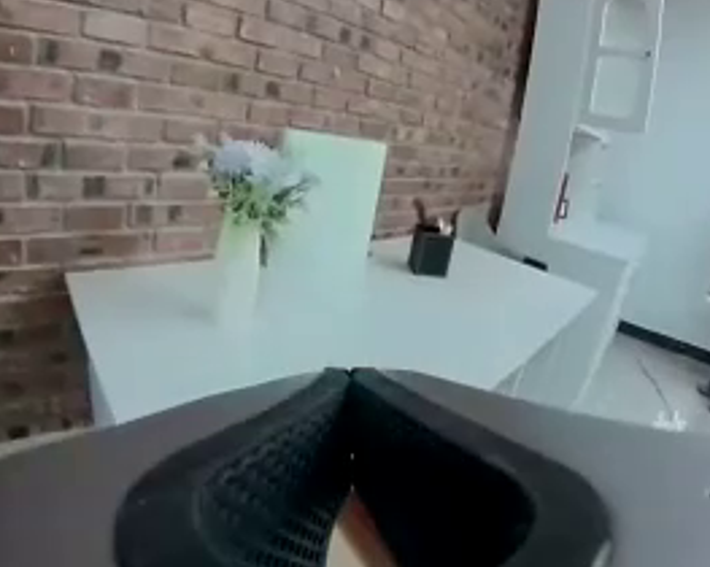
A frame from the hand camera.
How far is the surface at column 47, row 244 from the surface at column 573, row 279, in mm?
About 1900 mm.
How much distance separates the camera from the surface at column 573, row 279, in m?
About 1.748 m.
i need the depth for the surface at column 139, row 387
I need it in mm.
About 499 mm.
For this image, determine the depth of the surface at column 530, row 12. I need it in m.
About 1.630 m.
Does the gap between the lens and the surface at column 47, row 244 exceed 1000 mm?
Nope.
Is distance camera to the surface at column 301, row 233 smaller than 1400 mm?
Yep.
